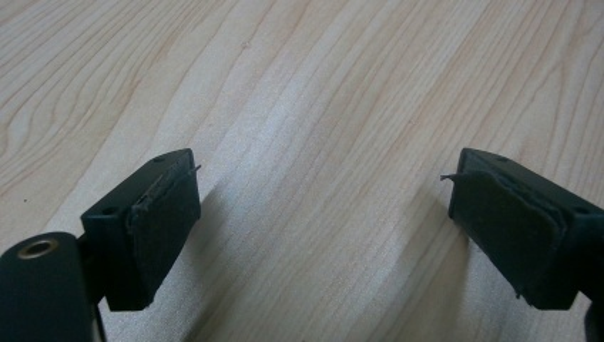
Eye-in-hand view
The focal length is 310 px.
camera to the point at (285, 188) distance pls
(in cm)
10.4 centimetres.
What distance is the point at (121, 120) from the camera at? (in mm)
115 millimetres.
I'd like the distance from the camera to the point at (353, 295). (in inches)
3.5 inches.
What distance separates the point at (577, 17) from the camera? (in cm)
13.7 centimetres.
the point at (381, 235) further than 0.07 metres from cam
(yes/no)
Yes.
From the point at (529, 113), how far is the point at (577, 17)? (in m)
0.063 metres.
